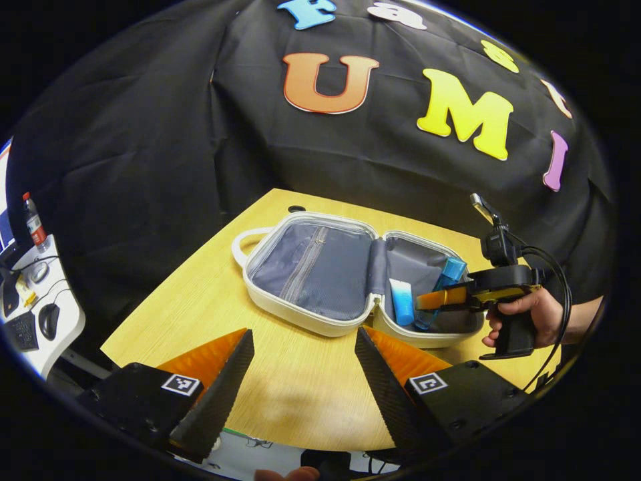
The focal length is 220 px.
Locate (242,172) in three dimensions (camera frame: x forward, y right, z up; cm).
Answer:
(68.6, -27.5, 28.0)

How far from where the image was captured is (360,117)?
0.53 metres

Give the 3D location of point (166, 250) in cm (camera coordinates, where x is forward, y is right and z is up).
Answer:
(64.3, -57.6, -4.3)

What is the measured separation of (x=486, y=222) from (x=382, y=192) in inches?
17.09

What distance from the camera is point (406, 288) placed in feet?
1.23

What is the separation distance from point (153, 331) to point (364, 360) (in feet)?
1.00

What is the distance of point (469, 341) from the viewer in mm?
287

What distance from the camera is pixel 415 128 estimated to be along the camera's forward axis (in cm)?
50.7

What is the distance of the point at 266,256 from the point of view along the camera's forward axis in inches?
13.40

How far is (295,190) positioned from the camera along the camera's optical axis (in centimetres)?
71.2

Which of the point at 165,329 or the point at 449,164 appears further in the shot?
the point at 449,164

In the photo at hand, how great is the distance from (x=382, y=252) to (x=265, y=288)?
0.22 meters

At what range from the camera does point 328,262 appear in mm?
361

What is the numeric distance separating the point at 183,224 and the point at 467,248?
98.7cm

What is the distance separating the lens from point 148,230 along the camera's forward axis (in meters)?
0.56

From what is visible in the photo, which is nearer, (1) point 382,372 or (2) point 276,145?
(1) point 382,372

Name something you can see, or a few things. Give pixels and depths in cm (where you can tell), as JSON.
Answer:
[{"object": "blue bottle", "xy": [449, 274], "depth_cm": 27.3}, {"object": "wooden table", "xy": [196, 314], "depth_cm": 26.6}, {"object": "white suitcase", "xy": [310, 326], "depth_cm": 27.3}, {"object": "white desk", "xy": [68, 319]}, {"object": "small blue tube", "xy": [400, 301], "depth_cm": 33.2}]

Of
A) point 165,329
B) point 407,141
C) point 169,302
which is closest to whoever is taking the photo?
point 165,329
